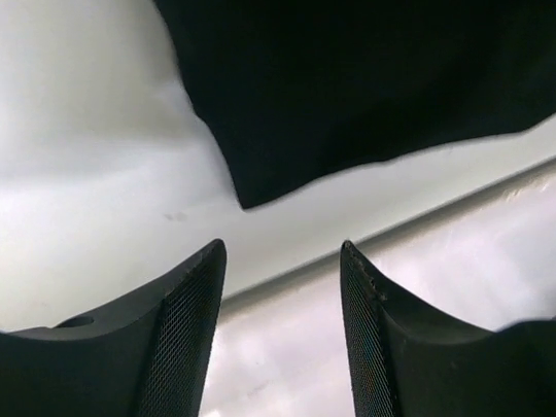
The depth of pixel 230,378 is 12.7 inches.
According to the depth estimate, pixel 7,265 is 7.0 inches from the camera.
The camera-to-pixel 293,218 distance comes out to 8.9 inches.
